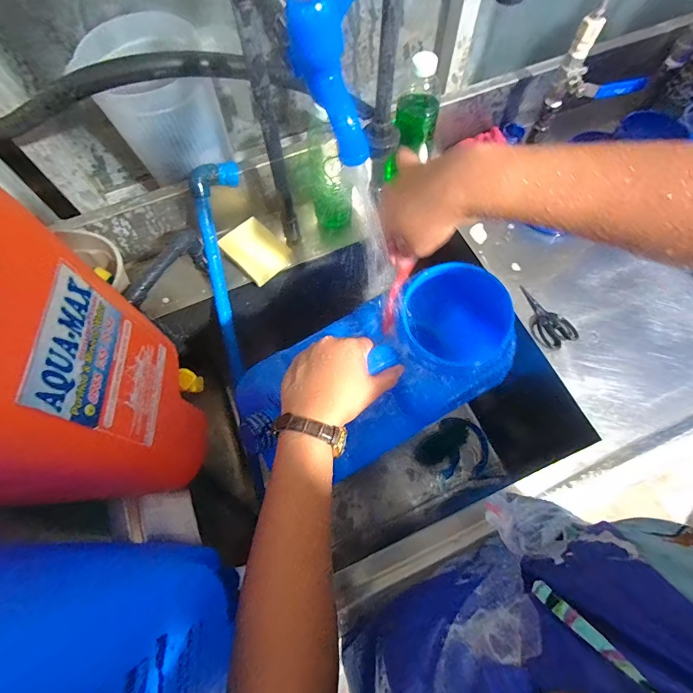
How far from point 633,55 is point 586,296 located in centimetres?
45.9

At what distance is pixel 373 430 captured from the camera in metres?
0.427

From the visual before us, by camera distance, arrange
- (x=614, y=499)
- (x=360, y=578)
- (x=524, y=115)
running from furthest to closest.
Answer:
(x=614, y=499)
(x=524, y=115)
(x=360, y=578)

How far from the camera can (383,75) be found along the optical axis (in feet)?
1.419

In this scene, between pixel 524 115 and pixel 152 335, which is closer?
pixel 152 335

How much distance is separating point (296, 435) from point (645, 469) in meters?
1.330

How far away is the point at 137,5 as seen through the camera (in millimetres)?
454

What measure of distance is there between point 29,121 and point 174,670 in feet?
1.876

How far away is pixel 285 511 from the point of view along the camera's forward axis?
0.282 meters

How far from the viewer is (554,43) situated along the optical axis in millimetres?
649

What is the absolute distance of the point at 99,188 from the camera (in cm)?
62.6

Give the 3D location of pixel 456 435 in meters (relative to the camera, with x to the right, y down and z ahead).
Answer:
(0.244, 0.199, 0.825)

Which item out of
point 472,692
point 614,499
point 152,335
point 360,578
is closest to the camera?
point 472,692

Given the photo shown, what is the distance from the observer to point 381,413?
42.6 cm

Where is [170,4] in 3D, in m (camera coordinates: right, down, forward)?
(-0.218, -0.422, 0.458)

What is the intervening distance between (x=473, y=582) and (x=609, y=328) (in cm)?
44.8

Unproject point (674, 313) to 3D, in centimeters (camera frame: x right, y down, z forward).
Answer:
(48.6, -4.9, 55.0)

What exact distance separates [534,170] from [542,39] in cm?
60.5

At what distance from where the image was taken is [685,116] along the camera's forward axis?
0.656 metres

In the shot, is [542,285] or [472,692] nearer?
[472,692]

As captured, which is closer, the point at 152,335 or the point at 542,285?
the point at 152,335

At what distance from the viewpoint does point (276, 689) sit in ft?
0.770

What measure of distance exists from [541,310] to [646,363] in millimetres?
157
